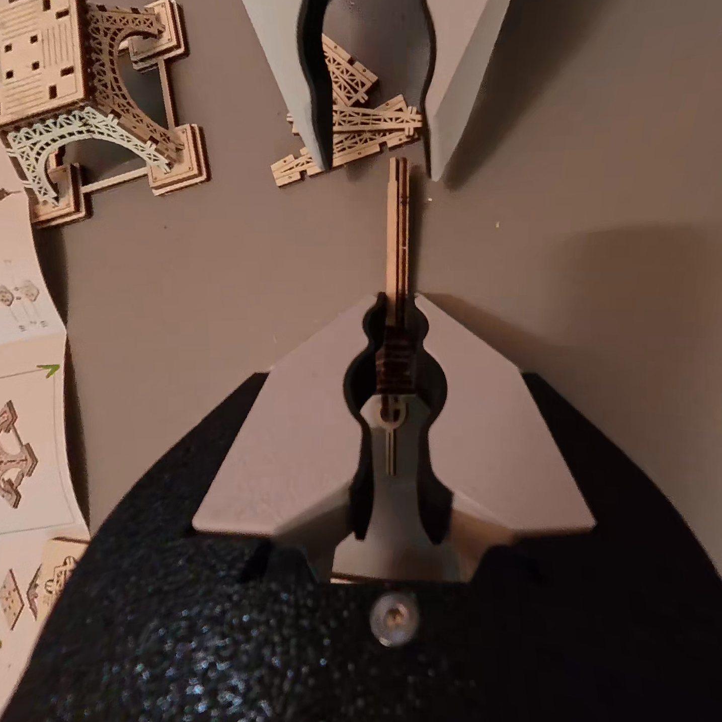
<question>Find the distance between pixel 132,206 and the camera.</question>
<answer>18.5 centimeters.</answer>
<question>distance from camera to pixel 675,73?</question>
<answer>12.8 centimeters.</answer>
<question>Kindly provide the distance between pixel 653,475 and pixel 260,486.</question>
<answer>12.9 centimeters.</answer>
<question>Say which is more distant from the camera: pixel 650,85 or pixel 260,486.</question>
<answer>Pixel 650,85.</answer>
<question>Quick one: depth of pixel 653,475?</question>
<answer>12.9 centimeters.</answer>
<question>Depth reading at pixel 33,358?</question>
<answer>19.2 centimeters.</answer>
<question>What's the distance to pixel 64,44 from the camera position?</question>
<answer>14.9 centimeters.</answer>
